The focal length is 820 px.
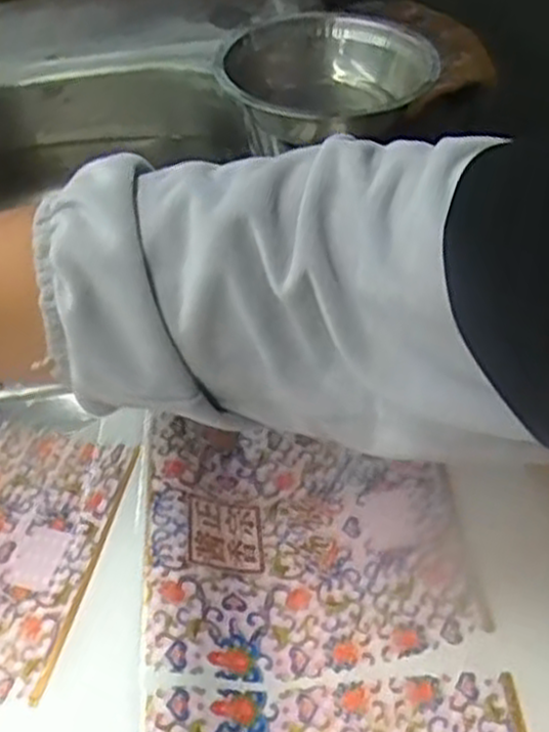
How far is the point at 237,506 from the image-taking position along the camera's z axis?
15.52 inches

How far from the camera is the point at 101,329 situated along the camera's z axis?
0.961ft

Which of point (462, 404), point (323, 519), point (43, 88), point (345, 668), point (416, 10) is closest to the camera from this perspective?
point (462, 404)

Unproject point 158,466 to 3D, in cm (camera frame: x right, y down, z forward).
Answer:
(-5.4, 4.7, 39.1)

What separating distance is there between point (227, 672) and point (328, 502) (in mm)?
94

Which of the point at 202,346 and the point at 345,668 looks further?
the point at 345,668

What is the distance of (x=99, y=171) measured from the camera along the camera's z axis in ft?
1.030

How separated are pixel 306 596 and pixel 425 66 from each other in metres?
0.430

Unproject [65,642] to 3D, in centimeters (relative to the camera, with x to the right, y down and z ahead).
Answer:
(-8.8, 11.6, 35.5)

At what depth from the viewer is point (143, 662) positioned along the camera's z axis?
1.079 feet

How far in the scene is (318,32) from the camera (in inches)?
26.39

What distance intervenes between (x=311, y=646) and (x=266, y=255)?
17.0 cm

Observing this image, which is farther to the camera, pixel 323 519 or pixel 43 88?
pixel 43 88

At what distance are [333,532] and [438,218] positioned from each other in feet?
0.615

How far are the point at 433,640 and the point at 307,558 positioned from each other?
0.217ft

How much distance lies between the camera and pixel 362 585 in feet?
1.193

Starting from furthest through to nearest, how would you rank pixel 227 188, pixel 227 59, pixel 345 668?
1. pixel 227 59
2. pixel 345 668
3. pixel 227 188

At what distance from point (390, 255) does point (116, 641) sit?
0.201 meters

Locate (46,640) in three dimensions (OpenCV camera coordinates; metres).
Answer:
(-0.096, 0.116, 0.358)

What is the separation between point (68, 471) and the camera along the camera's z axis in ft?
1.370

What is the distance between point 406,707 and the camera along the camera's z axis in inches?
12.80

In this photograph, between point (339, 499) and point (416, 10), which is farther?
point (416, 10)

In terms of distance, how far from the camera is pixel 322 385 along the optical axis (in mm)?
301
